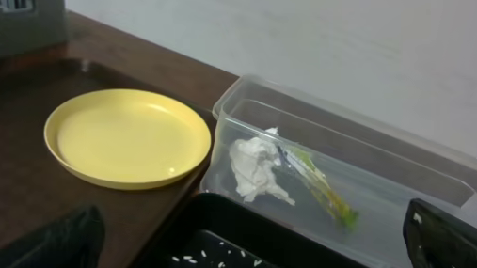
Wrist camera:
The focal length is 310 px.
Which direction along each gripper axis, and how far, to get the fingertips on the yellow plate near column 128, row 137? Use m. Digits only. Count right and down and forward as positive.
(-0.147, 0.107, 0.255)
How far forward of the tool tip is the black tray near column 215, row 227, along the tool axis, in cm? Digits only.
14.7
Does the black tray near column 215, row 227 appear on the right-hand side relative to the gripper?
no
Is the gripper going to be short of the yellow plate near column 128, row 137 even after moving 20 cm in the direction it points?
yes
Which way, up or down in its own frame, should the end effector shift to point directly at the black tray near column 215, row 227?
down
